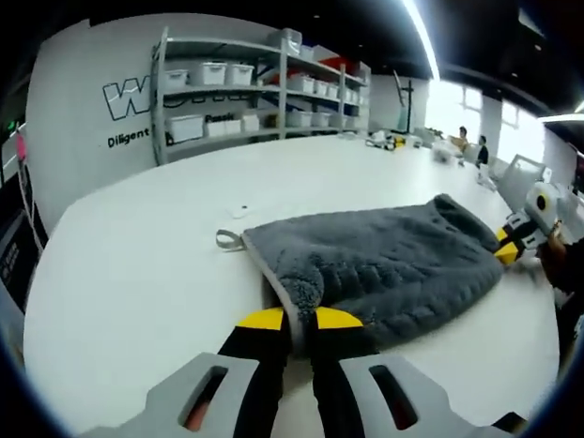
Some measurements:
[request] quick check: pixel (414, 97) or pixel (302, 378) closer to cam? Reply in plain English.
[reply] Should be pixel (302, 378).
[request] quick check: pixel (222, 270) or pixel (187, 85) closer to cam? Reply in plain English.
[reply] Should be pixel (222, 270).
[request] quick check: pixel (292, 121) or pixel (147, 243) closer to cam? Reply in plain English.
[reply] Should be pixel (147, 243).
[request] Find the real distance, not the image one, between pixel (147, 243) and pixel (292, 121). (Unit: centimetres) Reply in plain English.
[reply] 312.6 cm
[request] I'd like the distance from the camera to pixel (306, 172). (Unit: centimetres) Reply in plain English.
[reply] Its depth is about 51.5 cm.
